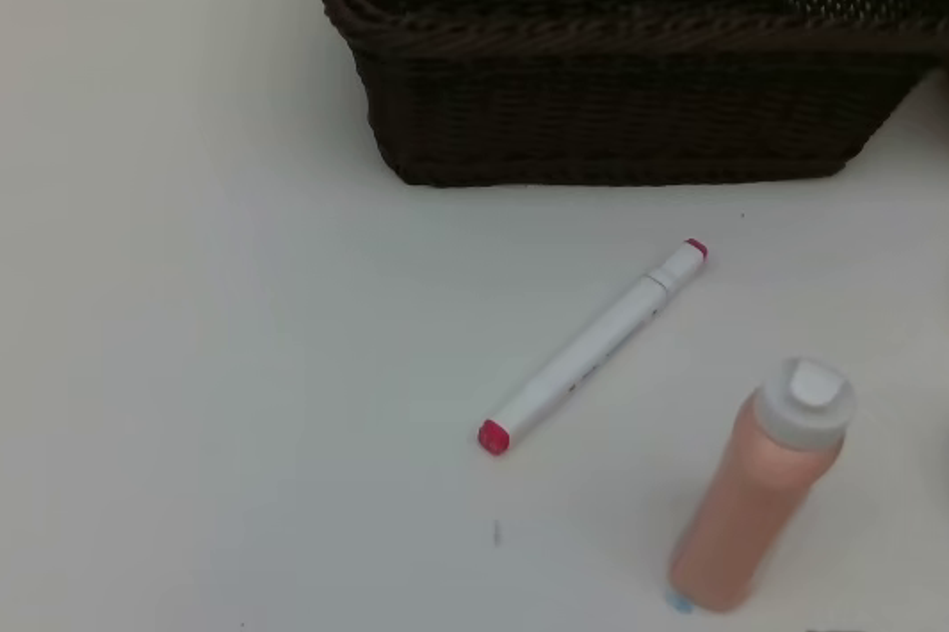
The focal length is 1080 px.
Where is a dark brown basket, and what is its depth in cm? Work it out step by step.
Position in the image: (502, 81)
Edge pixels: (364, 82), (916, 82)
Size in pixels = 916 - 364 = 552 px
True size ≈ 23.2 cm
Distance = focal length · true size / size in pixels = 1080 · 23.2 / 552 = 45.4 cm
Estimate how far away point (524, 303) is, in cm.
47.4
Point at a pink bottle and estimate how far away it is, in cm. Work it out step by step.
Position in the image: (787, 440)
Edge pixels: (719, 464), (800, 505)
Size in pixels = √((800 - 719)² + (505 - 464)²) = 91 px
True size ≈ 2.7 cm
Distance = focal length · true size / size in pixels = 1080 · 2.7 / 91 = 32.0 cm
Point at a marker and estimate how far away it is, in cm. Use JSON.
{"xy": [652, 291], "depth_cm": 47.1}
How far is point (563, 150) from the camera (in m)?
0.49
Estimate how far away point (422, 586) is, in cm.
40.5
